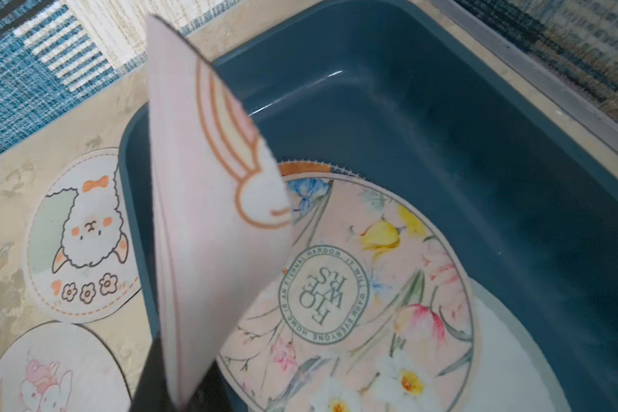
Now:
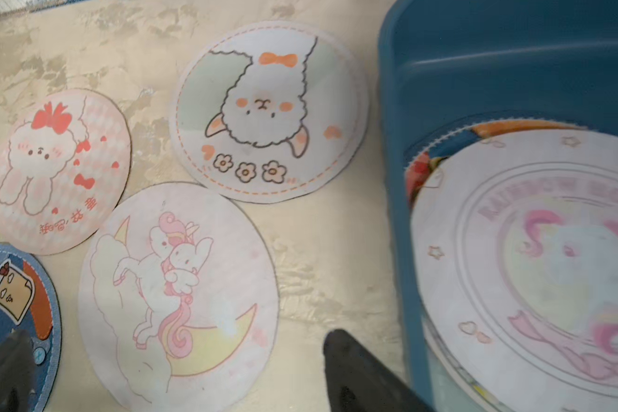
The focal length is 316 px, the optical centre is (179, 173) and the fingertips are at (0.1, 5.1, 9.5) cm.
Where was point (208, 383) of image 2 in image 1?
out of view
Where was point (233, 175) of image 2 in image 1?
[78, 300]
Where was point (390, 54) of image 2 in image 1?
[128, 171]
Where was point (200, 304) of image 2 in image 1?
out of view
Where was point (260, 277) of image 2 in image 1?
[114, 391]
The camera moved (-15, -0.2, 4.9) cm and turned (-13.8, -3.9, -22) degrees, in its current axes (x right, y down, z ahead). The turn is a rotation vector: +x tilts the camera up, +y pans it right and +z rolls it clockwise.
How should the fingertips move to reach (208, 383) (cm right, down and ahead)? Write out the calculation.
Match in image 1: out of view, so can't triangulate
Depth by eye: about 24.6 cm
Right of the camera: about 2.3 cm
Down from the camera: about 15.3 cm
From the fingertips = (right, down, depth) - fingertips = (2.3, 15.3, 24.6) - (0.1, 5.1, 9.5) = (2.2, 10.2, 15.1) cm
Between the fingers? no
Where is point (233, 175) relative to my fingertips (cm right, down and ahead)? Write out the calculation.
Match in image 1: (78, 300)
Lens distortion: small
Without the rotation = (78, 300) rotated by (13.8, 3.9, 22) degrees = (82, 179)
Disparity in x = 82 - 233 = -151 px
Pixels from centre = 82 - 179 = -97 px
Depth = (focal length * move right - pixels from centre * move ahead) / disparity = (316 * (-15) - (-97) * 4.9) / (-151) = (-4740 - (-475.3)) / (-151) = -4264.7 / (-151) = 28.2 cm
Right of the camera = (x - centre x) * depth / focal length = (233 - 179) * 28.2 / 316 = 4.8 cm
Down from the camera = (y - centre y) * depth / focal length = (175 - 173) * 28.2 / 316 = 0.2 cm
From the fingertips = (right, down, depth) - fingertips = (4.8, 0.2, 28.2) - (0.1, 5.1, 9.5) = (4.7, -4.9, 18.7) cm
Between the fingers? no
